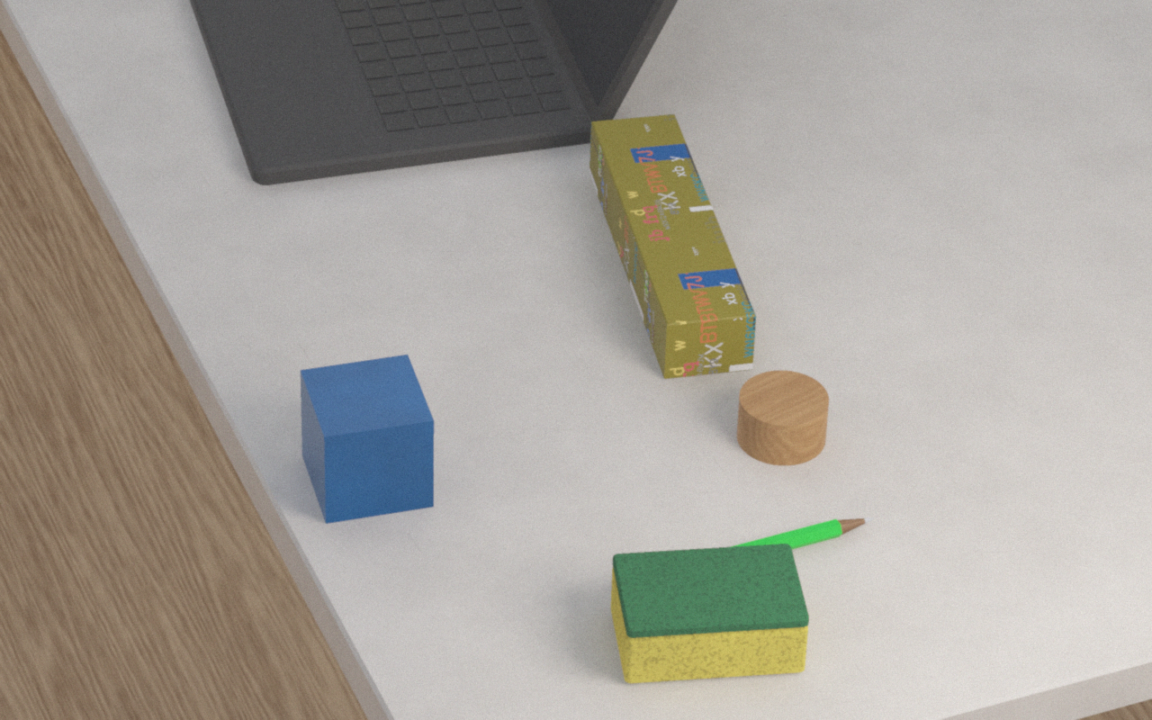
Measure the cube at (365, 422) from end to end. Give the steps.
True size ≈ 8.0 cm
Edges: (357, 362), (379, 514)
Size in pixels = √((379 − 357)² + (514 − 362)²) = 154 px
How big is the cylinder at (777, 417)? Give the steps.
True size ≈ 4.6 cm
Edges: (738, 414), (826, 421)
Size in pixels = √((826 − 738)² + (421 − 414)²) = 88 px
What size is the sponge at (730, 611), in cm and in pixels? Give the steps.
True size ≈ 9.5 cm
Edges: (613, 619), (806, 606)
Size in pixels = √((806 − 613)² + (619 − 606)²) = 193 px
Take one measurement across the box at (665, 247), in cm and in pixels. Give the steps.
True size ≈ 6.0 cm
Edges: (622, 263), (720, 228)
Size in pixels = √((720 − 622)² + (263 − 228)²) = 104 px
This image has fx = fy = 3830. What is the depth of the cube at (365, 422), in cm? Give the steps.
Depth = focal length × true size ÷ size in pixels = 3830 × 8.0 ÷ 154 = 199.0 cm
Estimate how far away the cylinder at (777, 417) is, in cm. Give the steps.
Depth = focal length × true size ÷ size in pixels = 3830 × 4.6 ÷ 88 = 200.2 cm
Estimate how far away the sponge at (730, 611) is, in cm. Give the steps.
Depth = focal length × true size ÷ size in pixels = 3830 × 9.5 ÷ 193 = 188.5 cm
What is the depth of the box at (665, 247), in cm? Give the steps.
Depth = focal length × true size ÷ size in pixels = 3830 × 6.0 ÷ 104 = 221.0 cm
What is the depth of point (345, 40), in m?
2.319
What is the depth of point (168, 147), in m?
2.245
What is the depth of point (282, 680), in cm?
318.6
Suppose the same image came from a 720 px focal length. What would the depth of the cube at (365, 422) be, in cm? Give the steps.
Depth = focal length × true size ÷ size in pixels = 720 × 8.0 ÷ 154 = 37.4 cm
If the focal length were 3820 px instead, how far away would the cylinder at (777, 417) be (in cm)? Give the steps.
Depth = focal length × true size ÷ size in pixels = 3820 × 4.6 ÷ 88 = 199.7 cm
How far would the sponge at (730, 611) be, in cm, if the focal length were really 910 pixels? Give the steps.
Depth = focal length × true size ÷ size in pixels = 910 × 9.5 ÷ 193 = 44.8 cm
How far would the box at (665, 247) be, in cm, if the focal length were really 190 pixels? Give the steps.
Depth = focal length × true size ÷ size in pixels = 190 × 6.0 ÷ 104 = 11.0 cm
